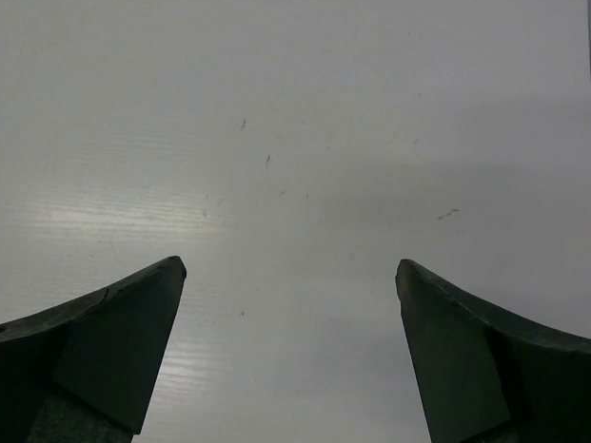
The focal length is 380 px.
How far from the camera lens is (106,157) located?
304 mm

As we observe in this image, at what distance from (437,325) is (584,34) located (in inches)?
13.69

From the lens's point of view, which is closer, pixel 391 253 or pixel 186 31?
pixel 391 253

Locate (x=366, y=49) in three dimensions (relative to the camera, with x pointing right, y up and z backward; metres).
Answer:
(0.060, 0.144, -0.311)

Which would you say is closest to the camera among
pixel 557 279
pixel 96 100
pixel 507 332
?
pixel 507 332

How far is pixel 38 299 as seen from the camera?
0.29 m

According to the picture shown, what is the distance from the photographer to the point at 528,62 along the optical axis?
0.31m

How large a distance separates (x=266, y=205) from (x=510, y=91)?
0.735ft

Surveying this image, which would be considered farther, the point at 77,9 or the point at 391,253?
the point at 77,9

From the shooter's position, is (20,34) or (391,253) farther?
(20,34)

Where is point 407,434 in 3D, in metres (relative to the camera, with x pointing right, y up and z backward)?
(0.085, -0.161, -0.278)

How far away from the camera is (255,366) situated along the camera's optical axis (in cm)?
28.5

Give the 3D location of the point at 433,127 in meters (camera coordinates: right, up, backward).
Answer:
(0.113, 0.077, -0.303)

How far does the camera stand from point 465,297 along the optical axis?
0.334 ft

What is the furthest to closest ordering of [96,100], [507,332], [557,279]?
[96,100] > [557,279] > [507,332]

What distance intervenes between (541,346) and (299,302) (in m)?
0.23

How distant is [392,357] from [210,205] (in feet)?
0.61

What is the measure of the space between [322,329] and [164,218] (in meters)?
0.15

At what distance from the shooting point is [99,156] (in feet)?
1.00

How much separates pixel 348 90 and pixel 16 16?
0.949 ft

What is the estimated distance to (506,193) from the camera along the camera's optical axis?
0.30 m

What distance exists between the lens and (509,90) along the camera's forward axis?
306 mm

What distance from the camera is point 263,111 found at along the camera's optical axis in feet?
1.01
